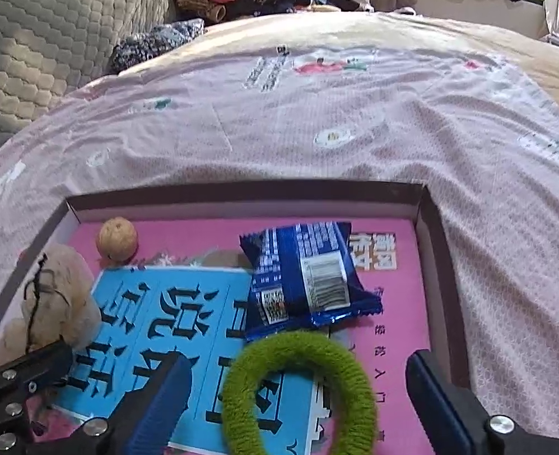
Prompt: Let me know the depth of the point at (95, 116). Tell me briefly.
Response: Estimated at 49.9 cm.

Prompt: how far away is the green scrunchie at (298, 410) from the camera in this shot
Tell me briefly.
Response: Roughly 14.7 cm from the viewpoint.

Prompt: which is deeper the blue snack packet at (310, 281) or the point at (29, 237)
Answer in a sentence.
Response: The farther one is the point at (29, 237).

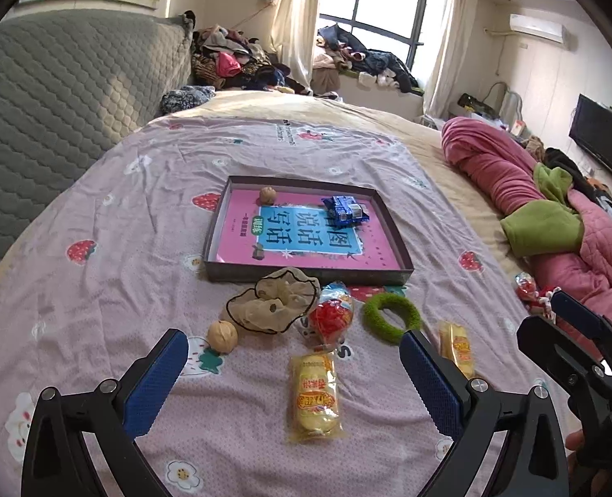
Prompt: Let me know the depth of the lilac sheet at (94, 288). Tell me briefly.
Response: Estimated at 25.7 cm.

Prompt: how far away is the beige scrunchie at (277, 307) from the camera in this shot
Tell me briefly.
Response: Roughly 24.9 cm from the viewpoint.

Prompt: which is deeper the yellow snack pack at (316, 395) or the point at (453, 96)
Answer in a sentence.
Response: The farther one is the point at (453, 96).

